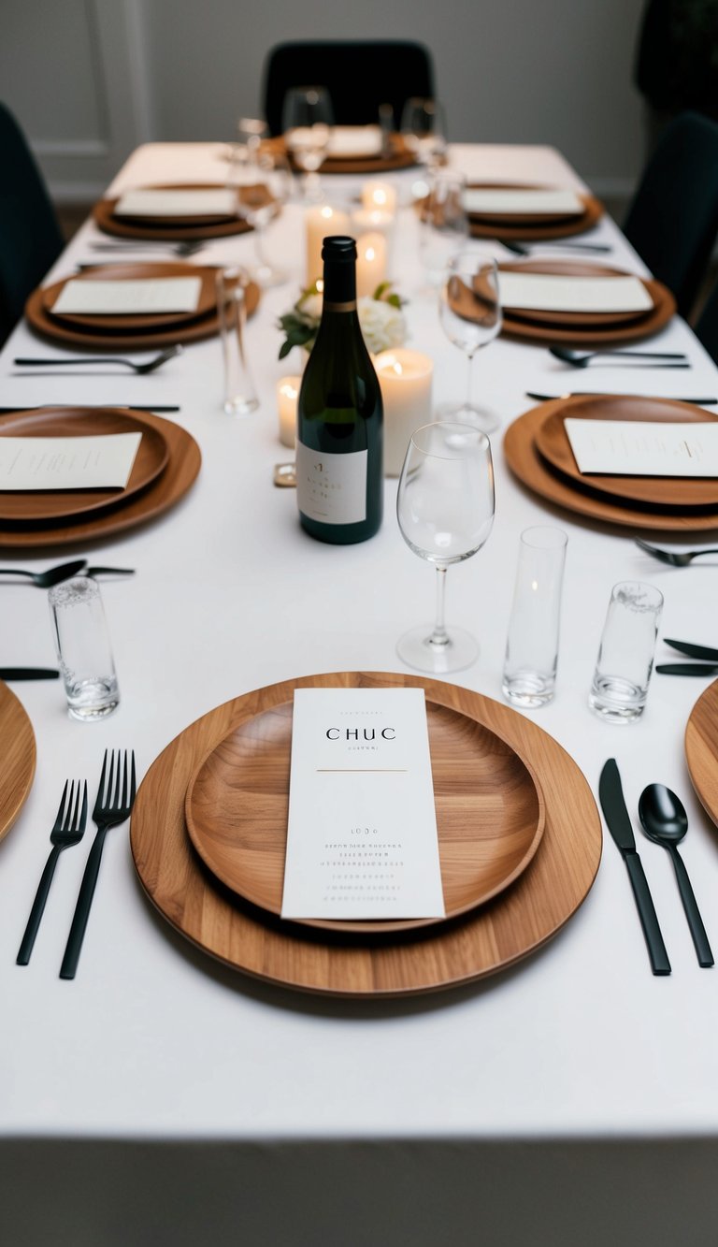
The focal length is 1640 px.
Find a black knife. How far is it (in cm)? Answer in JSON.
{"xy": [631, 863], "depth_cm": 116.9}
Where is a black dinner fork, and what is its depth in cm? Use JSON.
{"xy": [103, 819], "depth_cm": 119.9}
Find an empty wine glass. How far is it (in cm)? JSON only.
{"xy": [444, 527], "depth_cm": 129.2}
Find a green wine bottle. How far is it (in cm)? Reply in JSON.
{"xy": [339, 416], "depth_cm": 146.6}
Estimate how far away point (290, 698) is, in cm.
128.6
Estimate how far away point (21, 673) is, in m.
1.35
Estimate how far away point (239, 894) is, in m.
1.09
